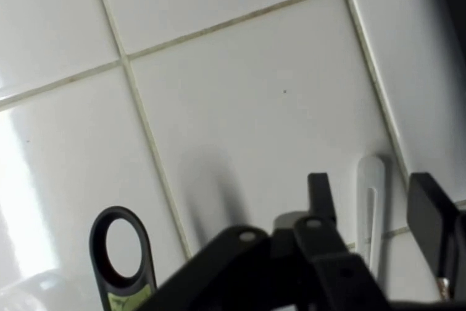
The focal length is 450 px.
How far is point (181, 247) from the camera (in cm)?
20.6
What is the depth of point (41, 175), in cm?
21.1
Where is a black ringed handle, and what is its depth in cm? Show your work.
Position in the image: (124, 281)
Endpoints: (93, 272), (152, 258)
Size in the image = √((152 − 93)² + (272 − 258)²) = 61 px
True size ≈ 2.3 cm
Distance = focal length × true size ÷ size in the image = 450 × 2.3 ÷ 61 = 17.0 cm
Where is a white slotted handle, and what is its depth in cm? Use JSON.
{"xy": [371, 169], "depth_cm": 20.0}
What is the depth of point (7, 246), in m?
0.213
